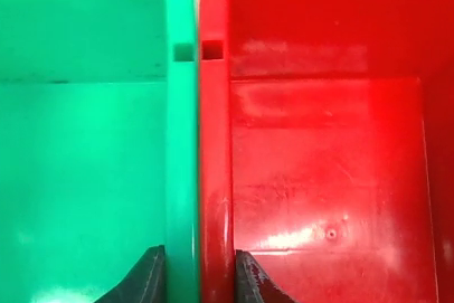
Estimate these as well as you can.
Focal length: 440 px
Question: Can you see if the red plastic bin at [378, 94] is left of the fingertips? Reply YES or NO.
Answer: NO

